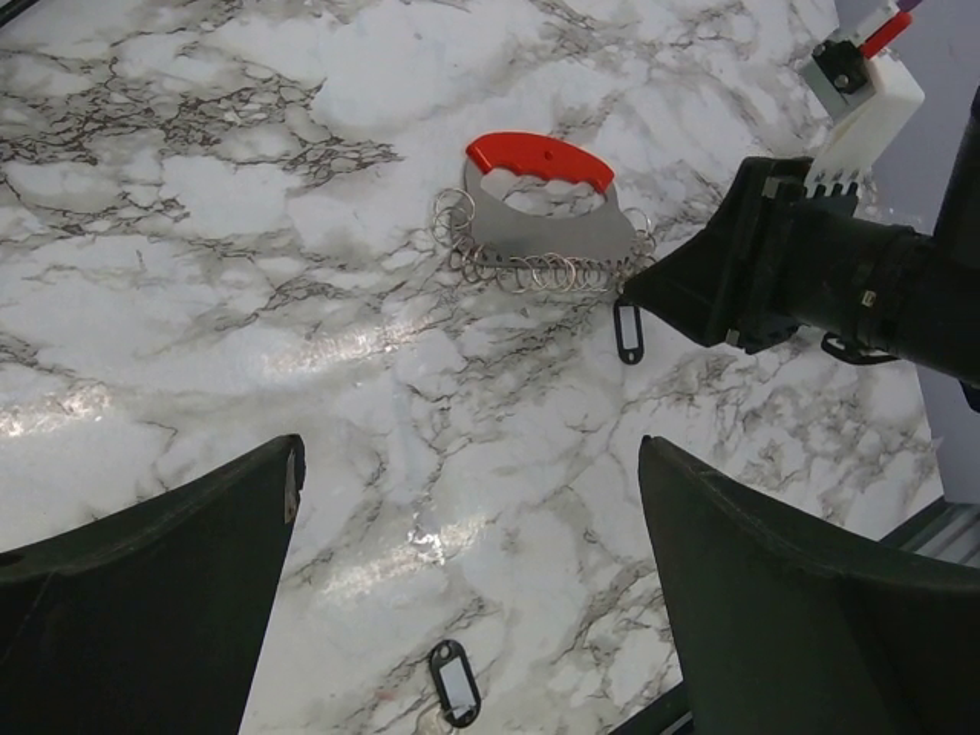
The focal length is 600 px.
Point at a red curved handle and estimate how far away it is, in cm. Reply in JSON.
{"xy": [529, 153], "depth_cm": 39.1}
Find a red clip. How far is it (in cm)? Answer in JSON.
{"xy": [890, 31], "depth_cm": 25.7}
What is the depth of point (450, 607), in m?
0.334
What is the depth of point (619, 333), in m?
0.421
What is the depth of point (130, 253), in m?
0.271
